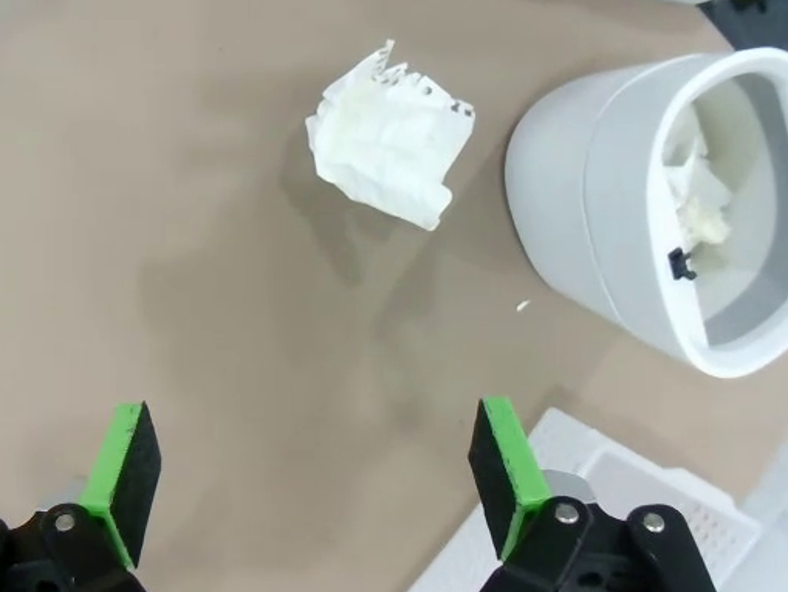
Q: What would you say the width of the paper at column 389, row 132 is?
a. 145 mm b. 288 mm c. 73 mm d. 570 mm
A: c. 73 mm
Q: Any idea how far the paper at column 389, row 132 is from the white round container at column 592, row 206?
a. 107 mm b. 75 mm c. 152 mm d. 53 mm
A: a. 107 mm
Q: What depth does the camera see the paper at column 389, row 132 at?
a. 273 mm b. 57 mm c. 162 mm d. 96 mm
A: a. 273 mm
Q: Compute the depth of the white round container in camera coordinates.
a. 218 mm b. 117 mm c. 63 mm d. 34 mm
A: a. 218 mm
